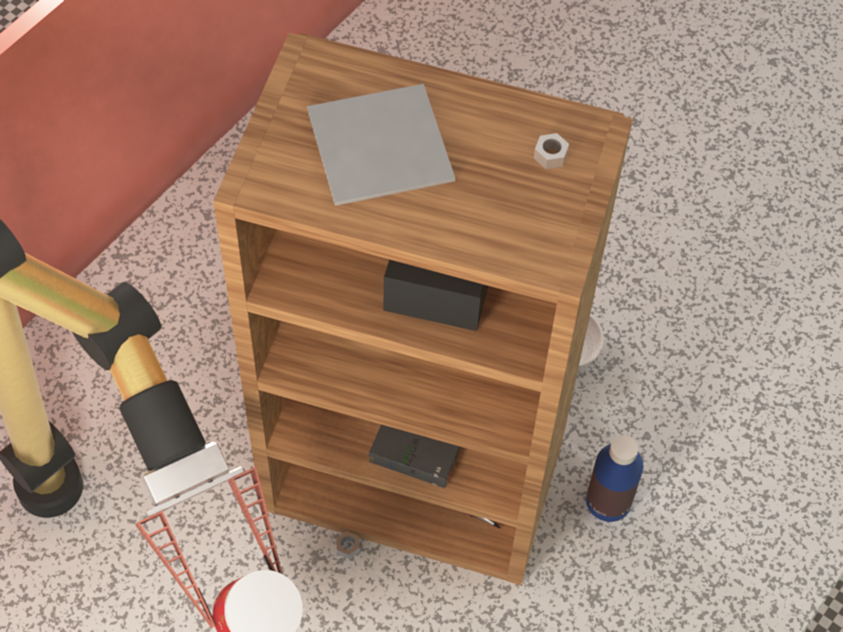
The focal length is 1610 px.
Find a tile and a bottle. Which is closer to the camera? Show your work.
Tile: pixel (379, 144), depth ≈ 137.2 cm
Bottle: pixel (615, 480), depth ≈ 179.8 cm
Comparison: 137.2 < 179.8
Closer: tile
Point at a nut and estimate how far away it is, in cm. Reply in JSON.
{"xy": [351, 538], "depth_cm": 186.0}
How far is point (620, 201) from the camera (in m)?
2.121
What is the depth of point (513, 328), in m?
1.465
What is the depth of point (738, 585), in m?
1.850
